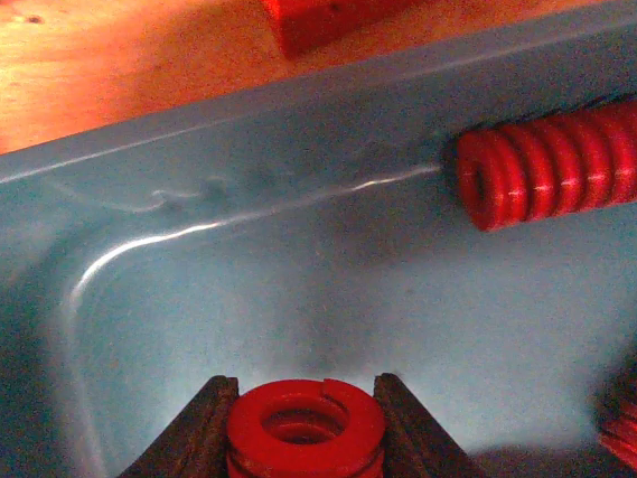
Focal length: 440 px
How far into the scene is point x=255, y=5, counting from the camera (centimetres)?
14.2 centimetres.
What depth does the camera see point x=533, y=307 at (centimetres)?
14.2 centimetres.
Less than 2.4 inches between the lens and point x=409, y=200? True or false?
False.
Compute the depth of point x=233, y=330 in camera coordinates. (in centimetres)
14.2 centimetres.
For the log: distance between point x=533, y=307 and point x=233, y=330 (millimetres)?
98 millimetres.
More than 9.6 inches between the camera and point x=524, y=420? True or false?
False.
